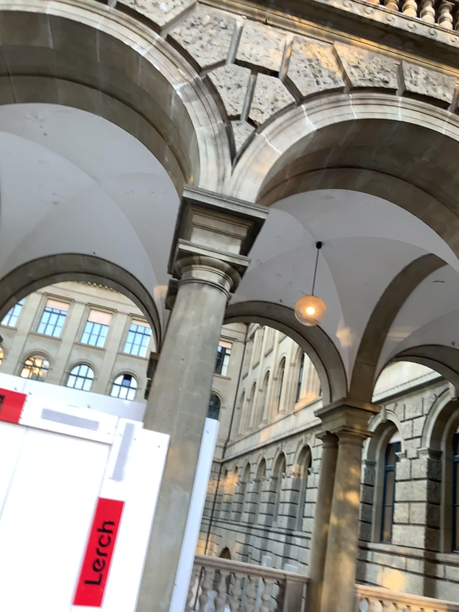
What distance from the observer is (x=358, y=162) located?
4.82 m

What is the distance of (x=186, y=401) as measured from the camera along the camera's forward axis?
10.2 feet

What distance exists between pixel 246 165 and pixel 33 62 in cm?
219

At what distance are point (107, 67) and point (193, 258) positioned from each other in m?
2.07

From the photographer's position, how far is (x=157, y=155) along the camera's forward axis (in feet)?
15.7

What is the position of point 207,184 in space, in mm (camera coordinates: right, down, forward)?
(-149, -833, 3670)

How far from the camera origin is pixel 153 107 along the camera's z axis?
443 centimetres

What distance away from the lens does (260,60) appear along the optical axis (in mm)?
4133

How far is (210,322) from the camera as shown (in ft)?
10.7

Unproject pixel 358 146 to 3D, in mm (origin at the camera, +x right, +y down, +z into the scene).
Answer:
(1165, -1379, 4566)

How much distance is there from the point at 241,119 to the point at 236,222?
3.06 ft

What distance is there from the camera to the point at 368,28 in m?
4.53

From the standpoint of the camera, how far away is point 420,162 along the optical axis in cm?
463

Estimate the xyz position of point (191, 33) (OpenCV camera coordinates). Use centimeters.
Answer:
(-30, -215, 411)

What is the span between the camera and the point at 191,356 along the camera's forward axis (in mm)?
3195

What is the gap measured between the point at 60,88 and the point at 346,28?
266 centimetres

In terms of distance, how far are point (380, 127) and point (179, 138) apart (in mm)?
1731
